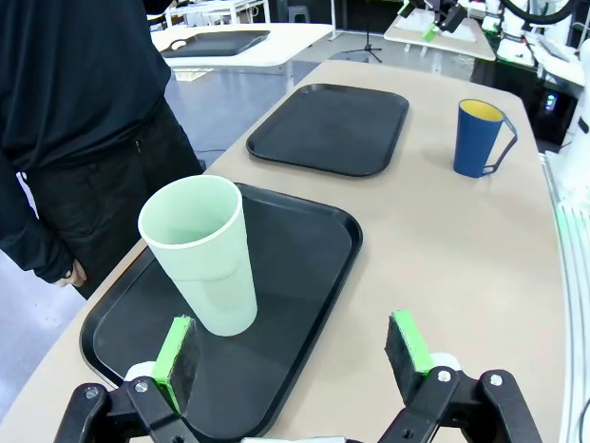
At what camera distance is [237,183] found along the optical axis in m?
0.542

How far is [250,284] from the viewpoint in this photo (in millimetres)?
332

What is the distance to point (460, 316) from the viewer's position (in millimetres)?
356

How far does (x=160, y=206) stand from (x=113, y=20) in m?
0.364

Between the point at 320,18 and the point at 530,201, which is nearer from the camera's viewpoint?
the point at 530,201

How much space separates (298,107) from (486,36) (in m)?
1.931

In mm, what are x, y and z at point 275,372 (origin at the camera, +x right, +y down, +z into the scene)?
(-19, 152, 325)

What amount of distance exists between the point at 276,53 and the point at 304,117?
54.0 cm

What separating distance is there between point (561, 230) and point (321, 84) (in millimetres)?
673

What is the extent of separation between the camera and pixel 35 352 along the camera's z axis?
1231 mm

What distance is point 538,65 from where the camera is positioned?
1.403 metres

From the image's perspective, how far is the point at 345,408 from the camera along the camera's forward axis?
296mm

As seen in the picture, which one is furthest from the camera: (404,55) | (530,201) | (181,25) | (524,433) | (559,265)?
(181,25)

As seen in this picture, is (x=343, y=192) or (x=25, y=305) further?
(x=25, y=305)

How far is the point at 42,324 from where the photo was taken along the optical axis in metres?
1.347

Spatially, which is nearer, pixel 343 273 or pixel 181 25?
pixel 343 273

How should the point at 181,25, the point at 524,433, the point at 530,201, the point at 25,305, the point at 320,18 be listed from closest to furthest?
the point at 524,433
the point at 530,201
the point at 25,305
the point at 181,25
the point at 320,18

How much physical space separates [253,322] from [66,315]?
5.011 ft

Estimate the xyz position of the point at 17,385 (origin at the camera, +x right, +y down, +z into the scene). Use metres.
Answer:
(-1.304, 0.763, 1.092)

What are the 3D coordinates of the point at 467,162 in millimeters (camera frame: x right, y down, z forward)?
(288, -100, 518)

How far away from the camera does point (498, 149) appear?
0.592 meters

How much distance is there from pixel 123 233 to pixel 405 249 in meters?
0.475

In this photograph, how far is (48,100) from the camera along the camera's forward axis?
1.260 ft
